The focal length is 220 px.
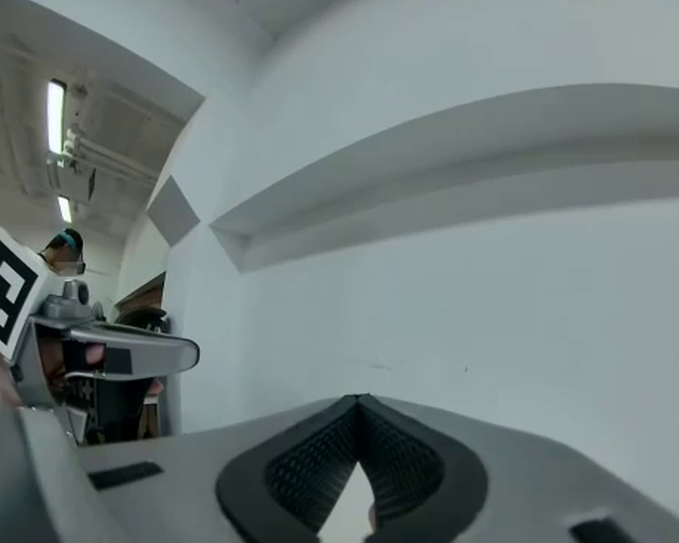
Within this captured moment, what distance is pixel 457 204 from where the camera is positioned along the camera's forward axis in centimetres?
44.4

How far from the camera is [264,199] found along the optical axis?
0.630m

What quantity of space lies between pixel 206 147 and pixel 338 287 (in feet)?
2.641

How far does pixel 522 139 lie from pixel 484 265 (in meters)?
0.288

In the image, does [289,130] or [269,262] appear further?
[269,262]

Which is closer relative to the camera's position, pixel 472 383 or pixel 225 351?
pixel 472 383

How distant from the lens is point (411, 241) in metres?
0.486

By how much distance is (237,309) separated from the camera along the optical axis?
802 millimetres

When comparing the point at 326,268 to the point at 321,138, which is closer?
the point at 321,138

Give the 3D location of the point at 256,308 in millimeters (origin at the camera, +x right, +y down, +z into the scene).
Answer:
(-286, 125, 743)

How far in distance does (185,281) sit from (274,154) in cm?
52.1

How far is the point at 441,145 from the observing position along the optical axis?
1.349ft

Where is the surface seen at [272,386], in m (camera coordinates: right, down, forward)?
(-0.207, 0.347, 0.618)

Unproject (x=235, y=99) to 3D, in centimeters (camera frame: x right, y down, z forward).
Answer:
(-52.4, -85.8, 93.1)

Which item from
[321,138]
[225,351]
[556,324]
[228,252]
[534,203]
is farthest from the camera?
[228,252]

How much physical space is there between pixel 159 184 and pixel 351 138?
2.868ft

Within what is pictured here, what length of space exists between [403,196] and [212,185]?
2.377 ft

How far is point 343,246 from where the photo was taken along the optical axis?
1.942 feet

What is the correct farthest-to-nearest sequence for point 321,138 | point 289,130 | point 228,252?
point 228,252
point 289,130
point 321,138

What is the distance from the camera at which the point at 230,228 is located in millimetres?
806

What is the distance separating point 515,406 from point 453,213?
403 millimetres

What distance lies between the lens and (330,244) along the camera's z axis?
2.038 feet

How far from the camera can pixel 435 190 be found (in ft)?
1.579
